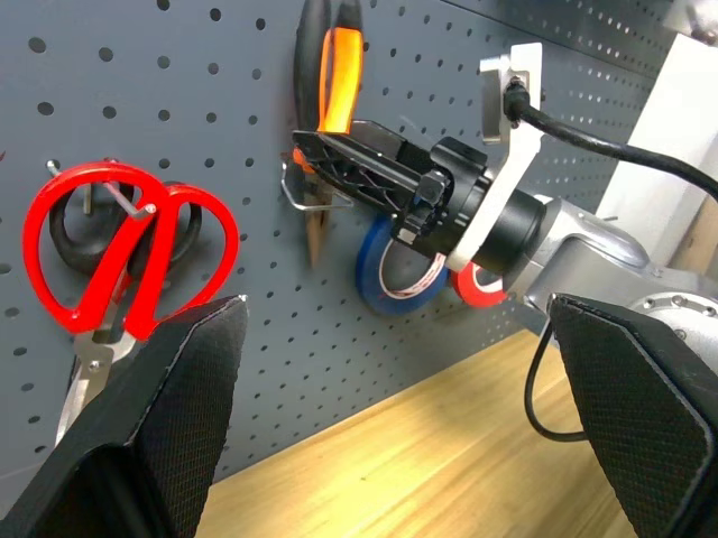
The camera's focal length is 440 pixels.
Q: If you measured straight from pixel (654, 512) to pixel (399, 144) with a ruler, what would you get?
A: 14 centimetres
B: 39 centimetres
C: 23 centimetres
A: C
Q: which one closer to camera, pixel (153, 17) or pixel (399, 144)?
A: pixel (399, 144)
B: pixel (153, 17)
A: B
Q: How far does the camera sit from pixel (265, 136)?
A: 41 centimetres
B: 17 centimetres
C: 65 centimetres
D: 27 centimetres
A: D
